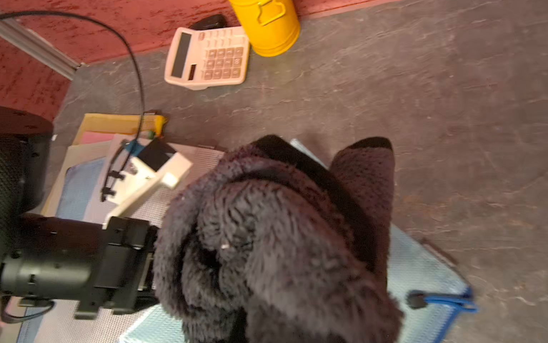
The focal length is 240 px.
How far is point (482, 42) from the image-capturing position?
302 millimetres

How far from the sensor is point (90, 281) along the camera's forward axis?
7.60 inches

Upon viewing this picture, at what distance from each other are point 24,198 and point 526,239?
0.44 meters

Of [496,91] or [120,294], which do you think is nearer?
[120,294]

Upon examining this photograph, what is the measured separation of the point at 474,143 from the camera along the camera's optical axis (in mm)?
272

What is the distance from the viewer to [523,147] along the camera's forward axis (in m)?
0.25

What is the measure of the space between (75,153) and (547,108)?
2.583 ft

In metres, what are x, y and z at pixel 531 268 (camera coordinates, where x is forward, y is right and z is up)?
(0.225, 0.247, -0.086)

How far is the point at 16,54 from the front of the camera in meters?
0.57

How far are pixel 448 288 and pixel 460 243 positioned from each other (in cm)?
4.5

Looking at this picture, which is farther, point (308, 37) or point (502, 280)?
point (308, 37)

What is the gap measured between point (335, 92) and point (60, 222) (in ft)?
1.14

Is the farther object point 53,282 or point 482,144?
point 482,144

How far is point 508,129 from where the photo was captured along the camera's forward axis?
26.3cm

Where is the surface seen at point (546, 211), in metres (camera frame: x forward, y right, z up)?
(0.232, 0.273, -0.038)

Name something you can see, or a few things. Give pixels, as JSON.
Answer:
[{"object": "dark fluffy cloth", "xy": [277, 246]}]

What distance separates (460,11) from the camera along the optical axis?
325 mm

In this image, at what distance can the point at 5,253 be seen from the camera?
18.3cm
